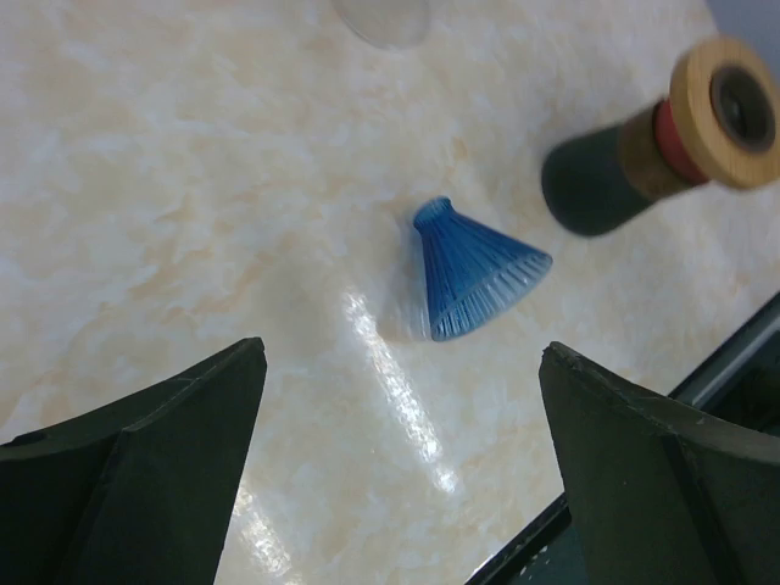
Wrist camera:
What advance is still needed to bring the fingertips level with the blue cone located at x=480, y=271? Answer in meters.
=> around 0.115 metres
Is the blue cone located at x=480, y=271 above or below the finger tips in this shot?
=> above
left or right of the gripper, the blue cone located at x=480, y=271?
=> right
